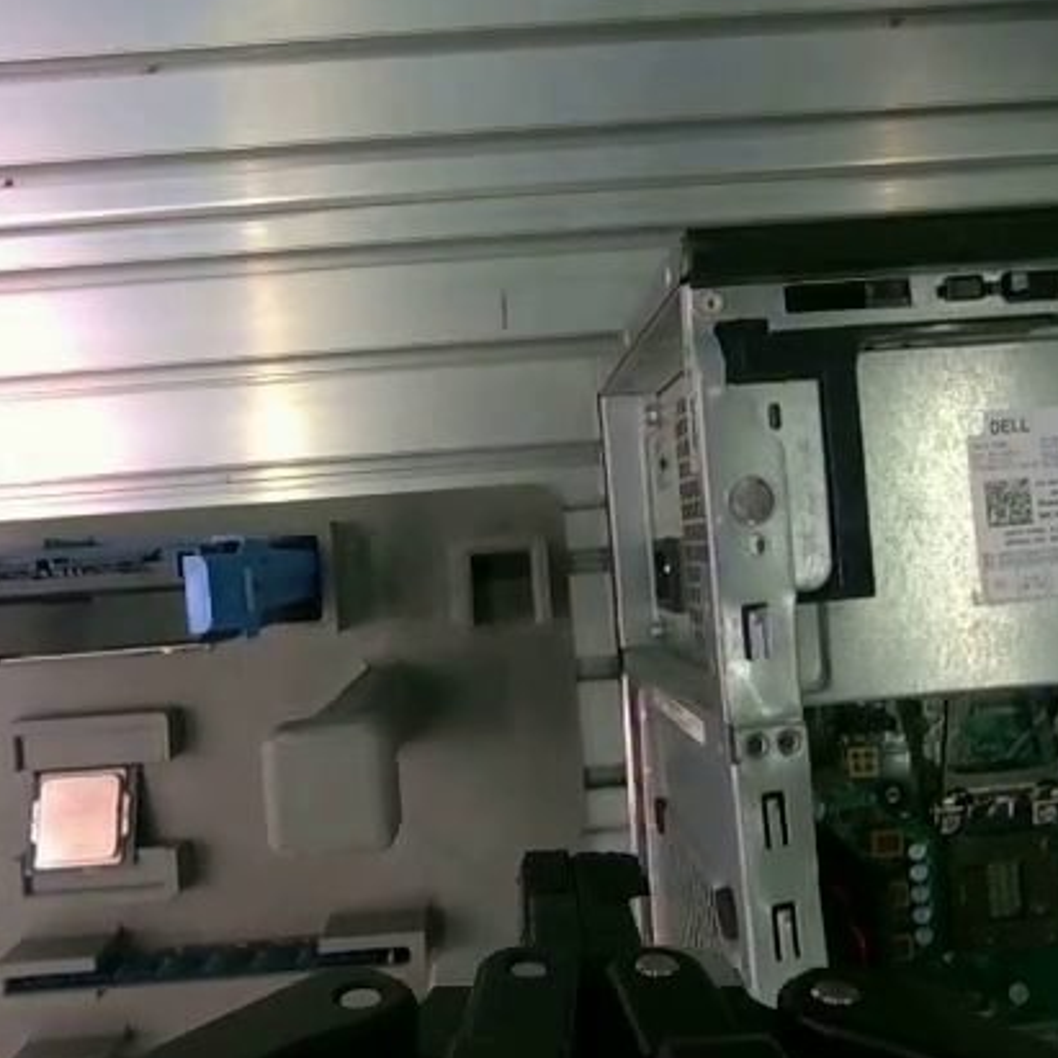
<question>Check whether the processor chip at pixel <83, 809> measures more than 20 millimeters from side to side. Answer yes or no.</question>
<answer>Yes</answer>
